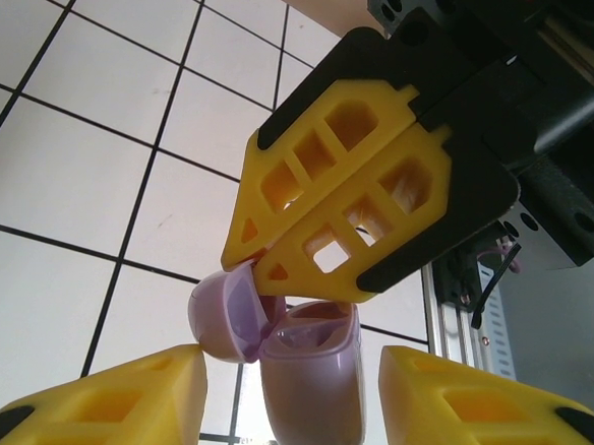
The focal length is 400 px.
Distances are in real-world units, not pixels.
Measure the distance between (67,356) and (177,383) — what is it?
20.3cm

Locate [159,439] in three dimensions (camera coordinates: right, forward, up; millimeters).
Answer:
(-22, 63, -34)

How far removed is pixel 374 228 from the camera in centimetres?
9.8

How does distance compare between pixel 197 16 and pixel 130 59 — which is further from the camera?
pixel 197 16

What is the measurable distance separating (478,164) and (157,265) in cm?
24.9

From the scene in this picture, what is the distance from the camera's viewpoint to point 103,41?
334mm

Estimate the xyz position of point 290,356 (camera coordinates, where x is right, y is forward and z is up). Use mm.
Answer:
(-1, 79, -26)

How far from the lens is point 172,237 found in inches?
11.79

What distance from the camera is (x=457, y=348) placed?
0.421 metres

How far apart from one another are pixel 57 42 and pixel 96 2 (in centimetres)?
6.4

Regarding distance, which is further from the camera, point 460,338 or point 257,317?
point 460,338

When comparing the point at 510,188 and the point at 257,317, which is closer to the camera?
the point at 510,188

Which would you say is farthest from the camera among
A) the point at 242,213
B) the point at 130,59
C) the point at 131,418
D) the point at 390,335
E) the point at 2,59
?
the point at 390,335

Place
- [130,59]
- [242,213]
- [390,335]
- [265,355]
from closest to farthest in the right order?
[265,355] < [242,213] < [130,59] < [390,335]

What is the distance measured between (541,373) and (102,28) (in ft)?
1.984

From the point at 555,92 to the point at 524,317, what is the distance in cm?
53.2

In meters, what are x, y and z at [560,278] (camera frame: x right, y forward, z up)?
(0.406, 0.623, -0.087)

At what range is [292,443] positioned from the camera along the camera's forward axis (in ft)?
0.264

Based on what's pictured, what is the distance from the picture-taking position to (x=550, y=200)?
109mm

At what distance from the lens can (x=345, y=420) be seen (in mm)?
82

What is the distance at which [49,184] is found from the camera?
26.5cm

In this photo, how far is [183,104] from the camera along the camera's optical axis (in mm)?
355

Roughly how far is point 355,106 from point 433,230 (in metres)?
0.033
